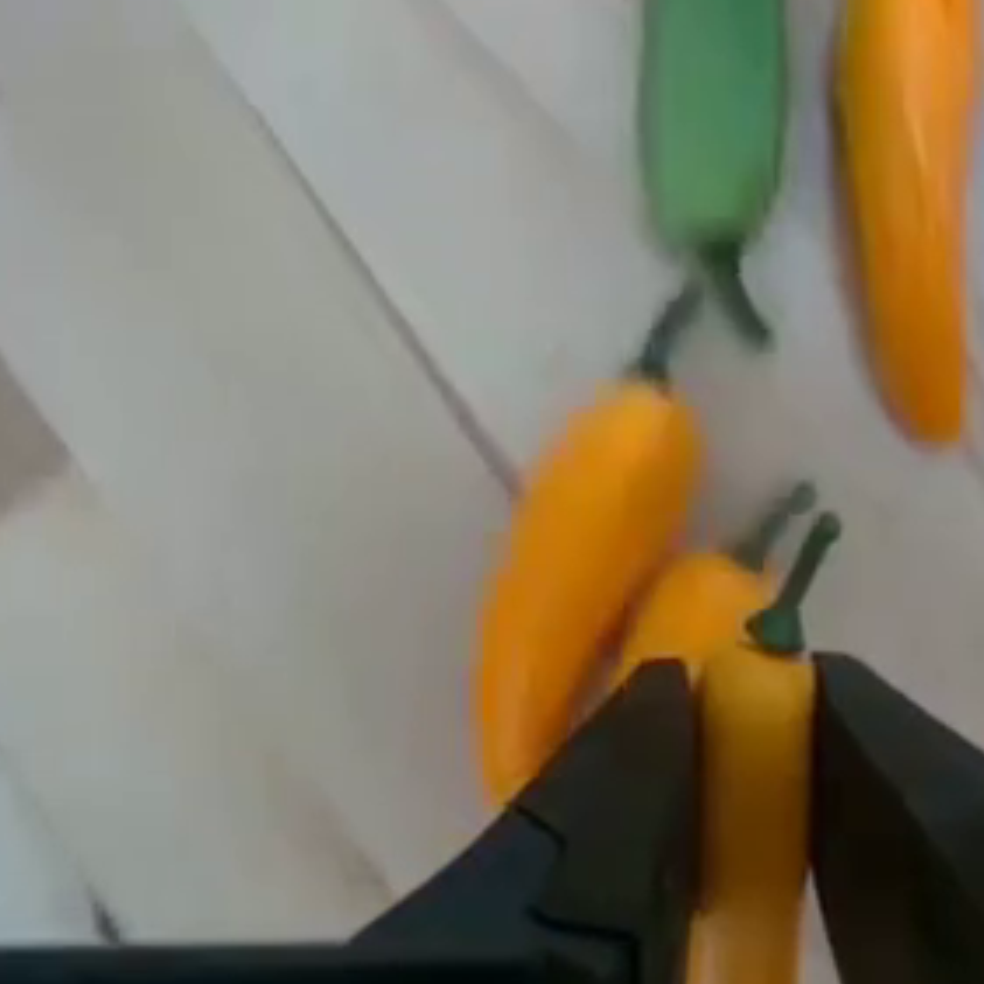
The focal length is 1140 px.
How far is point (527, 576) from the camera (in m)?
0.13
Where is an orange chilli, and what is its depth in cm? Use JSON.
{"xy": [737, 901], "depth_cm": 9.6}
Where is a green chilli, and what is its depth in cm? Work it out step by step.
Pixel: (712, 40)
Edges: (639, 112), (786, 112)
Size in pixels = 786 - 639 = 147 px
Actual size ≈ 1.6 cm
Depth = focal length · actual size / size in pixels = 1140 · 1.6 / 147 = 12.4 cm
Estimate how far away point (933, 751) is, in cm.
8.3
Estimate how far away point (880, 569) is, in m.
0.13
